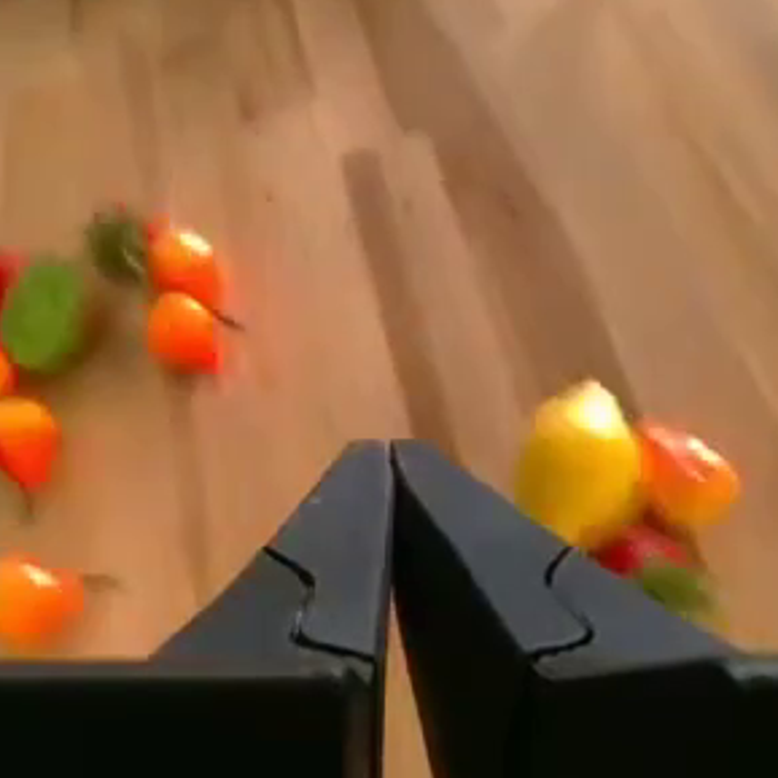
Query: would the orange fruit located at <181, 321> be more than 0.6 inches across
Result: Yes.
Query: Say the depth of the orange fruit located at <181, 321>. I need it in inches.
Result: Estimated at 14.5 inches.
